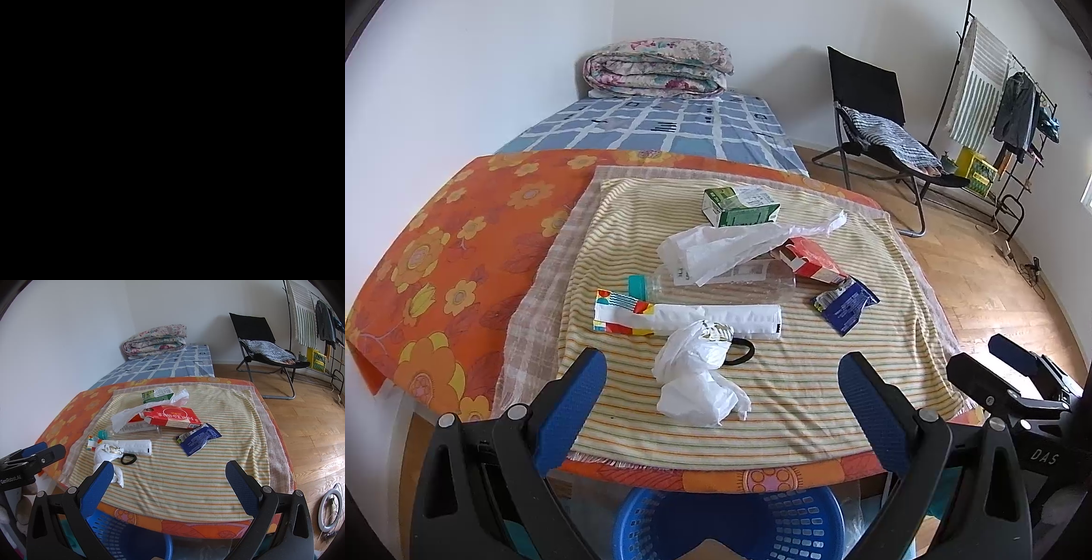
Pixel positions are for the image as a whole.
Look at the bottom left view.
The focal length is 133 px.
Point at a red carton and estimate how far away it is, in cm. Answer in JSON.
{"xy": [172, 417], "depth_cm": 31.5}
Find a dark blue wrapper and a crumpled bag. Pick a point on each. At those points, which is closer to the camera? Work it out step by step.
Dark blue wrapper: pixel (198, 439), depth ≈ 30.7 cm
Crumpled bag: pixel (108, 454), depth ≈ 26.7 cm
Depths: 26.7 < 30.7
Closer: crumpled bag
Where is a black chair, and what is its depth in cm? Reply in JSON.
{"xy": [253, 329], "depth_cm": 101.5}
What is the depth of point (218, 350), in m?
1.53
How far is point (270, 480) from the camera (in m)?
0.20
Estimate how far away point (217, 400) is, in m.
0.43
